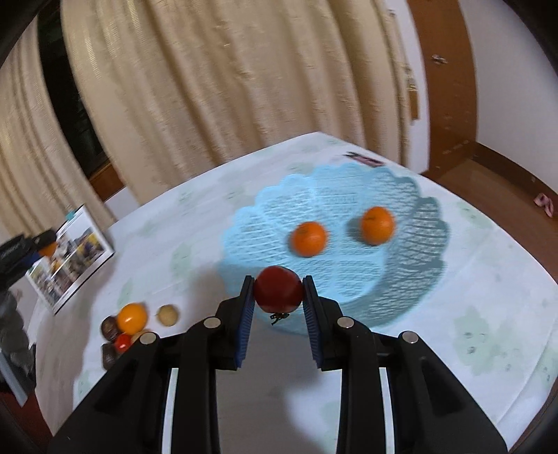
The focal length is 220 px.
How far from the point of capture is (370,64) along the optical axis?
582mm

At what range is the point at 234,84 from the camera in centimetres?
56.6

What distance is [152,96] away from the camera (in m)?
0.444

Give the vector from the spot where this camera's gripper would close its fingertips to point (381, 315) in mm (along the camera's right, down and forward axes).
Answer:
(73, 25, 2)

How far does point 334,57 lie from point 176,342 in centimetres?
86.4

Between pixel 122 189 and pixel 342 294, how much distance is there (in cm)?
85.3

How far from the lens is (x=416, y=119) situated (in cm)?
92.3

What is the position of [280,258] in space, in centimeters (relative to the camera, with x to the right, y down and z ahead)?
(0.5, 3.3, 23.7)

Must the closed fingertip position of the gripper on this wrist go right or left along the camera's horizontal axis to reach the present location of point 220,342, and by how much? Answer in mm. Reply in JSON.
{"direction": "left", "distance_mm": 22}

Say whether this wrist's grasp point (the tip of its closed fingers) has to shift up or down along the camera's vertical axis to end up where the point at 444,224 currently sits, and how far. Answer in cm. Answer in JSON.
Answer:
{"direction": "up", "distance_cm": 4.0}

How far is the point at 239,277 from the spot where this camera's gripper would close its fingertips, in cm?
6.6

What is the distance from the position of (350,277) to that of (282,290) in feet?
0.358

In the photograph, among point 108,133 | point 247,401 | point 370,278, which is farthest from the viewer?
point 108,133

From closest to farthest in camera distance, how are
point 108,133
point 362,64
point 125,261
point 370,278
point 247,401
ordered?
point 247,401, point 370,278, point 125,261, point 108,133, point 362,64

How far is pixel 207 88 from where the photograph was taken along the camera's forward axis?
584 millimetres

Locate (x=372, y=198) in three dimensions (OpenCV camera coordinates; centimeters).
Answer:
(11.5, -3.6, 23.7)

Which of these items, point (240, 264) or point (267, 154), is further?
point (267, 154)

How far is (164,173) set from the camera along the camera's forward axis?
65.9cm

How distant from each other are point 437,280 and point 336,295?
0.318ft

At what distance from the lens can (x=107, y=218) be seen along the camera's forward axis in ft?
2.091

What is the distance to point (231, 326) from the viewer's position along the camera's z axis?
0.250 feet

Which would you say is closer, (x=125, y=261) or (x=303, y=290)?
(x=303, y=290)

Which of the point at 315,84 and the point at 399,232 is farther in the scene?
the point at 315,84

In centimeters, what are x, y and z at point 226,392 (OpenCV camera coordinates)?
(-4.4, 14.2, 14.4)

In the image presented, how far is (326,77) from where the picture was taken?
2.059 feet

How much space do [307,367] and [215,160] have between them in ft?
2.291

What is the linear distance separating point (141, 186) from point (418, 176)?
0.777 metres
